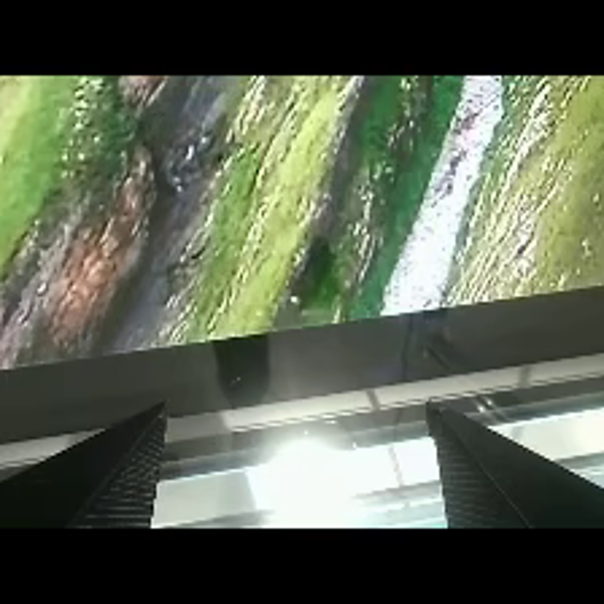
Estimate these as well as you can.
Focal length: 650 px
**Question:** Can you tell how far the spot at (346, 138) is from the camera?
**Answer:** About 30.8 cm from the camera.

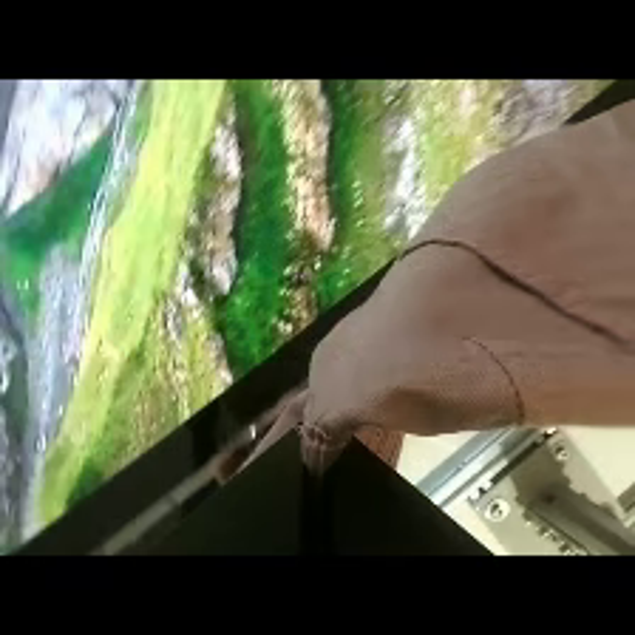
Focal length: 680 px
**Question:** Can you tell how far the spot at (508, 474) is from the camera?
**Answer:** About 49.7 cm from the camera.

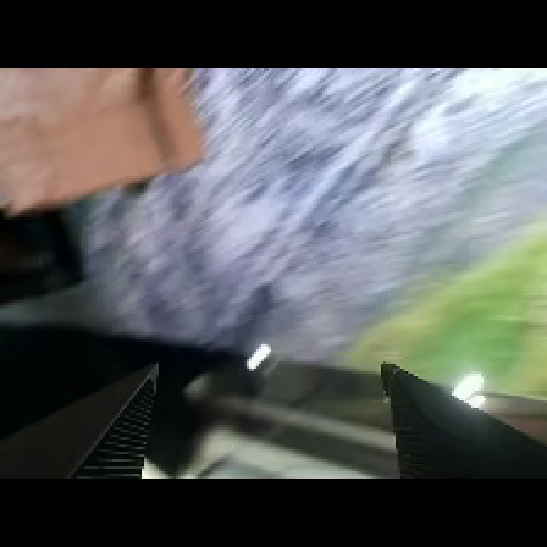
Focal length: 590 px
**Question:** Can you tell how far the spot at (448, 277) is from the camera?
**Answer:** About 26.9 cm from the camera.

